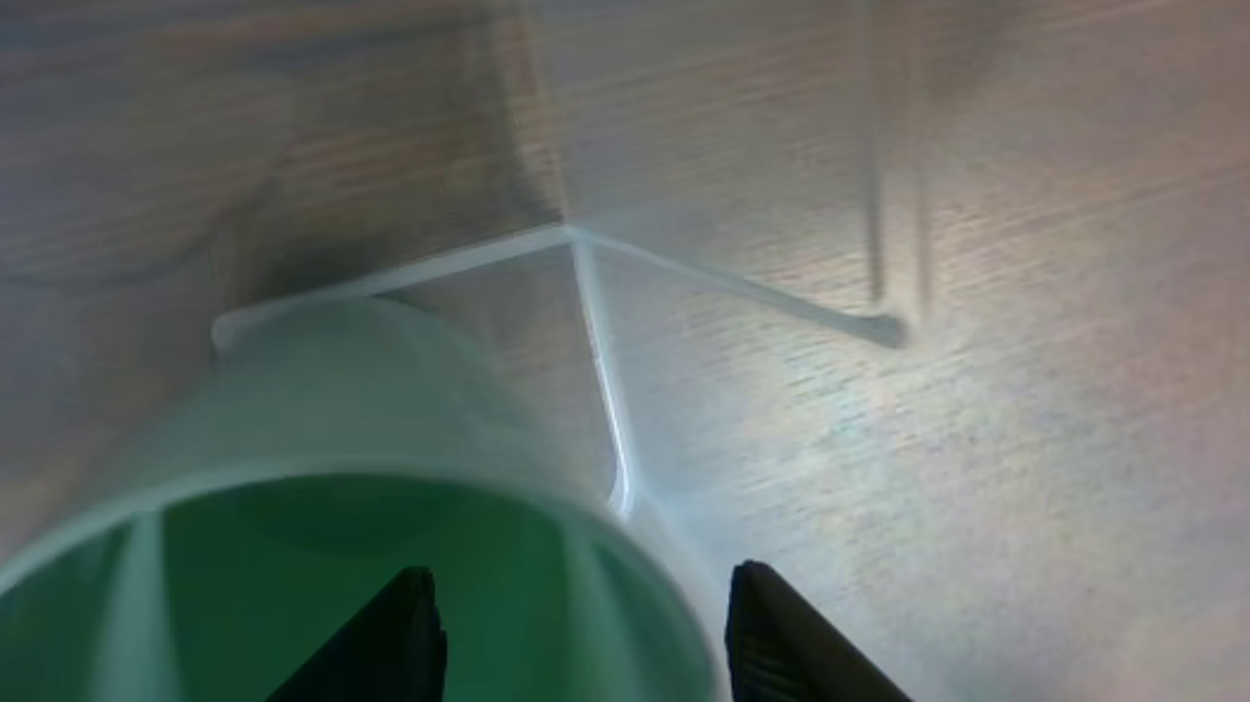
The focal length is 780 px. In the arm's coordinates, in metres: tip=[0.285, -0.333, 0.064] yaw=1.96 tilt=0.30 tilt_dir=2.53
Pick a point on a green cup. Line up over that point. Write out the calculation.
Green cup: at (142, 624)
Spot straight below the gripper: (499, 392)
Error right in the picture: about -0.063 m
Error up in the picture: about -0.023 m
Picture right, in the arm's axes = (cos(yaw), sin(yaw)) = (cos(1.96), sin(1.96)) = (-0.379, 0.925)
Picture up, in the arm's axes = (-sin(yaw), cos(yaw)) = (-0.925, -0.379)
Move = error right * picture right + error up * picture up = -0.063 * (-0.379, 0.925) + (-0.023) * (-0.925, -0.379) = (0.045, -0.050) m
Target = tip + move = (0.285, -0.333) + (0.045, -0.050) = (0.330, -0.383) m
Length of the move = sqrt(0.045^2 + (-0.050)^2) = 0.067 m
Lined up already (within 0.02 m)? 0.067 >= 0.02, so no
